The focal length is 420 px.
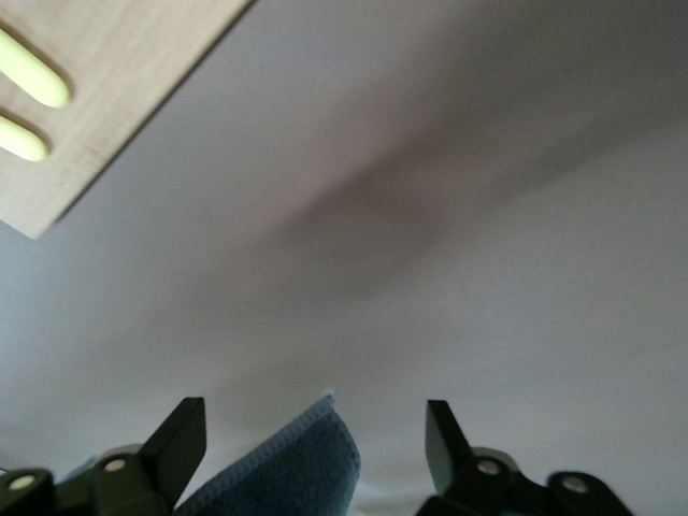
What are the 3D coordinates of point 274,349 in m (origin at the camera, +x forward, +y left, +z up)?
(0.398, 0.069, -0.086)

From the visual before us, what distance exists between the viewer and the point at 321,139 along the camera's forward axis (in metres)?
0.245

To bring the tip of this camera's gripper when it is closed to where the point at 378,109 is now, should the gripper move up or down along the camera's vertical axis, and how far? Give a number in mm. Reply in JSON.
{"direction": "up", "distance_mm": 143}

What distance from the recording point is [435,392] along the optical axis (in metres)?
0.422

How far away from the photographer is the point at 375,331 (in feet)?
1.193

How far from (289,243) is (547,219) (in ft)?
0.576

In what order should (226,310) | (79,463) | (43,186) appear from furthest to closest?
1. (79,463)
2. (226,310)
3. (43,186)

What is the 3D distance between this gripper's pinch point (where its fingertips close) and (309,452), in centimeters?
1.6

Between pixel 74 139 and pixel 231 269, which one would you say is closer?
pixel 74 139

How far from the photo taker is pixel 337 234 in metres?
0.294

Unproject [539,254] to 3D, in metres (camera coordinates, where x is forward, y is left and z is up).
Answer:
(0.287, -0.133, 0.004)

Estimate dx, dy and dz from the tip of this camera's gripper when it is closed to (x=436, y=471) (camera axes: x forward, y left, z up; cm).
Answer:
(-3.0, -4.0, -0.9)

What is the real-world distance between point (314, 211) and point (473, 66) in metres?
0.130

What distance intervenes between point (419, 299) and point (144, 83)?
23.5cm

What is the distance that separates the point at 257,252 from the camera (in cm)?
31.2

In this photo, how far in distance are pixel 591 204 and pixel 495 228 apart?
59 millimetres

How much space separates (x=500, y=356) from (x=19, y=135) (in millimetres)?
387

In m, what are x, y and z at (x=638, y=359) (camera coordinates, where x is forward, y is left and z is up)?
(0.354, -0.250, -0.086)

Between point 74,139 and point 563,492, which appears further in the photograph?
point 74,139

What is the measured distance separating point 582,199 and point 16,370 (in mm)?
603

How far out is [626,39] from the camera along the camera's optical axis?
0.194 m

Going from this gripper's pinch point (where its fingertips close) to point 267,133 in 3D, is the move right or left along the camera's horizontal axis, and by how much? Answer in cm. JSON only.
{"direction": "left", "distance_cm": 3.6}

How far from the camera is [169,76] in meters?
0.218

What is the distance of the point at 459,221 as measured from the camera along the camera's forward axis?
275 millimetres

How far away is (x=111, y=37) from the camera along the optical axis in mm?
206

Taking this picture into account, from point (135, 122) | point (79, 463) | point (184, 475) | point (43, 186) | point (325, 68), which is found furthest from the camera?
point (79, 463)
